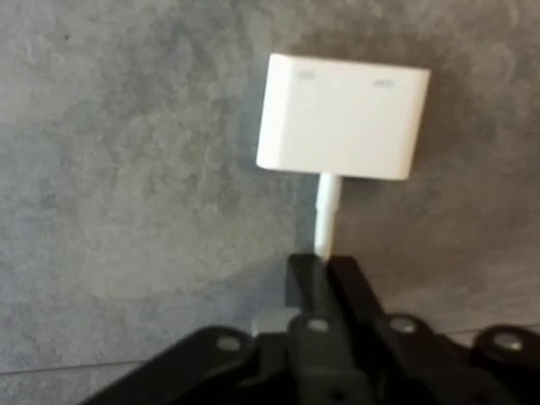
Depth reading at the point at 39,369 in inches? 6.8 inches
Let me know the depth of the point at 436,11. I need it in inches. 6.3 inches
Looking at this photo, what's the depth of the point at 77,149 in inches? 6.1 inches
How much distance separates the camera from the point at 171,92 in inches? 6.1 inches
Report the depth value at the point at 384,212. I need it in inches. 6.8 inches
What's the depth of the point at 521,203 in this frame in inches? 7.1 inches
